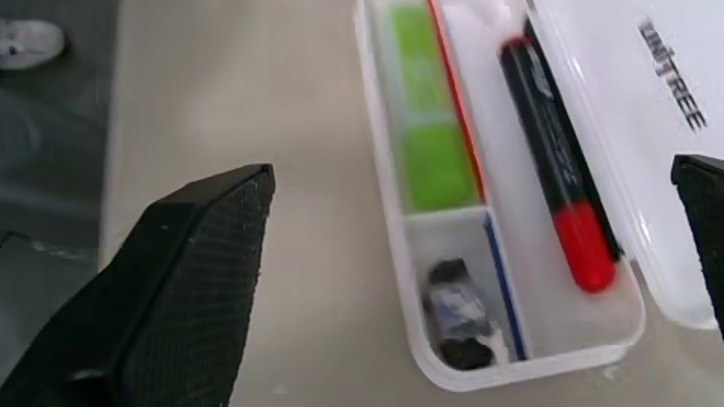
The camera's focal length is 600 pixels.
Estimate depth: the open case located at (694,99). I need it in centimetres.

23 cm

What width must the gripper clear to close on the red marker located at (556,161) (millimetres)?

16 mm

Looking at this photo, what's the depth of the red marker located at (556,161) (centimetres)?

26 cm

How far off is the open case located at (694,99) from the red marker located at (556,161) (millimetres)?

61 mm

